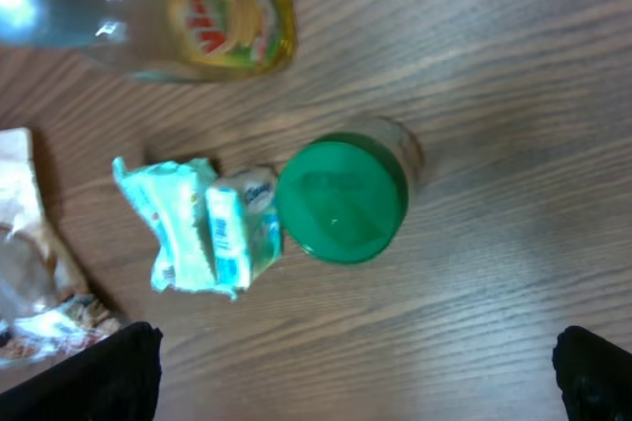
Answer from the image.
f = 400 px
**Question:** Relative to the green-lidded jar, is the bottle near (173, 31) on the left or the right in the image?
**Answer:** left

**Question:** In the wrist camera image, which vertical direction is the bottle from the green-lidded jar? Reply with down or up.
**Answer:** up

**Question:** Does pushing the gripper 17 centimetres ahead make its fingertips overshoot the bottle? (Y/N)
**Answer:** Y

